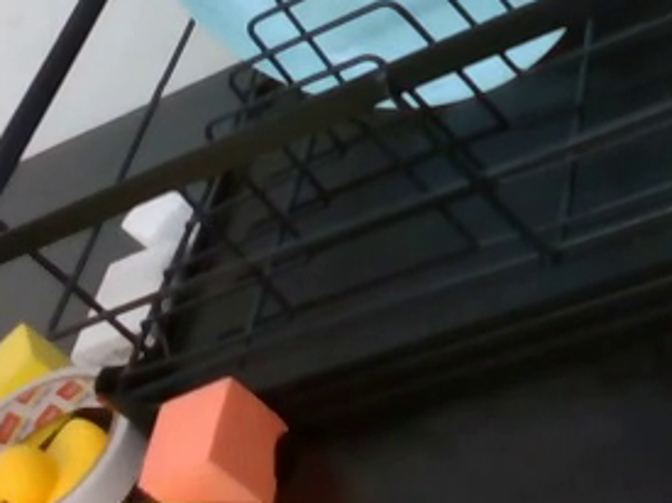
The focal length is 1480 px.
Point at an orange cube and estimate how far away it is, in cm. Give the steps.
Position in the image: (216, 435)
Edge pixels: (154, 432), (274, 456)
Apparent span = √((274 − 154)² + (456 − 432)²) = 122 px
True span ≈ 4.6 cm
Distance from the camera = focal length × true span ÷ apparent span = 1480 × 4.6 ÷ 122 = 55.8 cm
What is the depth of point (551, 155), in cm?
55.9
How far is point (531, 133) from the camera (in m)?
0.60
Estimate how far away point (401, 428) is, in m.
0.54
